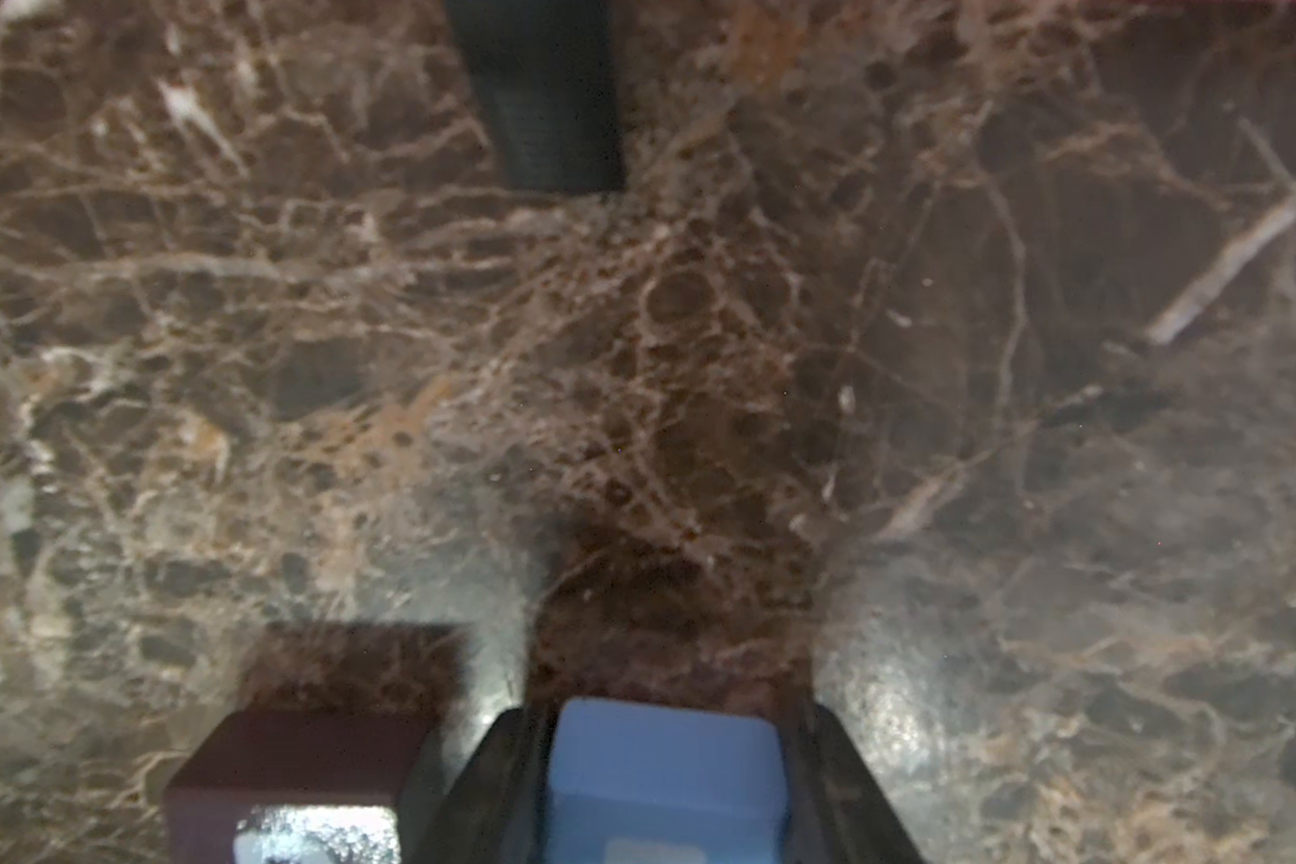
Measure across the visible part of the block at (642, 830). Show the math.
Real size ~ 2.7 cm
Endpoints: (548, 824), (781, 841)
Size in the image = sqrt((781 - 548)**2 + (841 - 824)**2) = 234 px
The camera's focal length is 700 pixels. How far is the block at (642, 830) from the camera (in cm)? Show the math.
Depth = focal length * real size / size in the image = 700 * 2.7 / 234 = 8.1 cm
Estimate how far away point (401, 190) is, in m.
0.09
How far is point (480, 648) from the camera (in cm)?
9.8
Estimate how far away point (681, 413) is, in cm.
9.0
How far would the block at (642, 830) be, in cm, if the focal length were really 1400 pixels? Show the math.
Depth = focal length * real size / size in the image = 1400 * 2.7 / 234 = 16.2 cm
